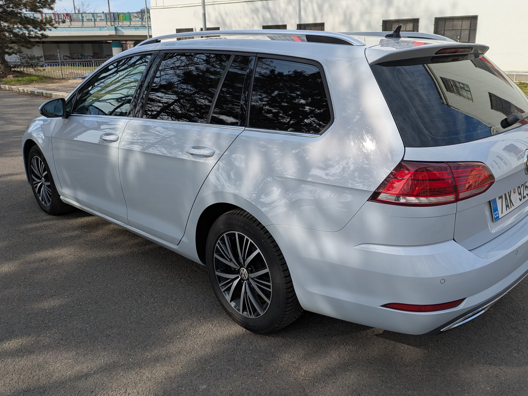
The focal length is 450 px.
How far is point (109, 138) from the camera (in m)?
2.808
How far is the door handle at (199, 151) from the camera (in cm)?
218.9
